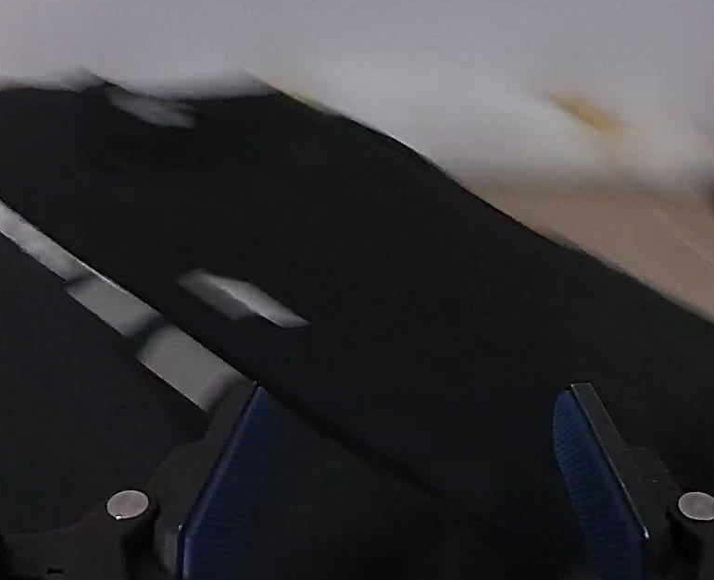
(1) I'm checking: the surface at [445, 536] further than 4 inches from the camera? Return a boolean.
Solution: true
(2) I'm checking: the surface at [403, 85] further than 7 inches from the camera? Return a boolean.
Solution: true
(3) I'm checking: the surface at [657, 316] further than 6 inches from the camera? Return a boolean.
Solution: true
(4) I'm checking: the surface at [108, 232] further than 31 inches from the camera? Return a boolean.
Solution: false
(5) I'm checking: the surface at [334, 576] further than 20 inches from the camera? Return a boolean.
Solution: false
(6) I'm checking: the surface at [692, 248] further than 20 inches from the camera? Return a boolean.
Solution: false
